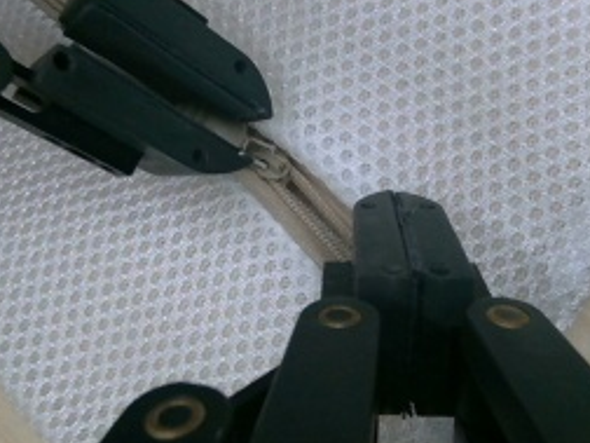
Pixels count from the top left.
Prompt: What is the depth value of the zipper tape seen at x=317, y=212? Measure in m.
Response: 0.117

Prompt: What's the camera depth reading for the spot at x=261, y=364? Measure in m.
Response: 0.116

Prompt: Camera-to-spot at x=558, y=36 range? Measure in m.
Response: 0.107

Prompt: i need the depth for the spot at x=380, y=251
Measure in m.
Response: 0.075

